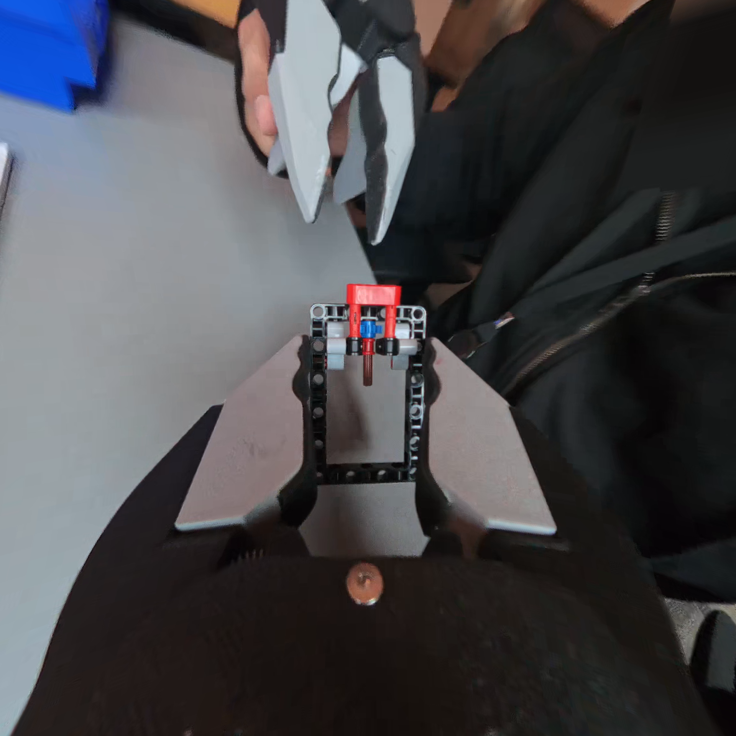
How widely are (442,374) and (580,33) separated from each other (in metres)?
1.172

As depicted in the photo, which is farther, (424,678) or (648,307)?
(648,307)

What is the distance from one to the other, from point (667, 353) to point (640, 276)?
0.059 m

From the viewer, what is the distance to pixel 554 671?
0.135ft

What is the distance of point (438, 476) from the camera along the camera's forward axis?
71 millimetres

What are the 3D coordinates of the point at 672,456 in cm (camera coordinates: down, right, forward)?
(5.4, 18.5, 18.7)

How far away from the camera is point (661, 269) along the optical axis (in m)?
0.212

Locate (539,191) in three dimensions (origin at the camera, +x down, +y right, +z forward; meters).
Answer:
(-0.152, 0.147, 0.266)

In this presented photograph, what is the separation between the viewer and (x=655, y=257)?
0.210 m

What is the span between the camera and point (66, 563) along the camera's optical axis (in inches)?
4.74

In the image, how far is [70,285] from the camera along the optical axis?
17.7cm

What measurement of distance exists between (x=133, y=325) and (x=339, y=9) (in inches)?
7.72

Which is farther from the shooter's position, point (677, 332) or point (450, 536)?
point (677, 332)

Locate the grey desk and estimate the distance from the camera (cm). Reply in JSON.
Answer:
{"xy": [119, 278], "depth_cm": 19.1}

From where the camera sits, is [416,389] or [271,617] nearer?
[271,617]

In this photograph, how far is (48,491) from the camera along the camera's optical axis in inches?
5.08

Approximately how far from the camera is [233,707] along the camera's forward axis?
0.039 m

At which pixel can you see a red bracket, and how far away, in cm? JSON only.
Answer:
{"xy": [373, 294], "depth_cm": 13.1}

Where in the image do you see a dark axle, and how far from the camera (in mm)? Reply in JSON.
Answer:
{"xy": [367, 368], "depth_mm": 145}

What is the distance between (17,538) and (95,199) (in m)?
0.213
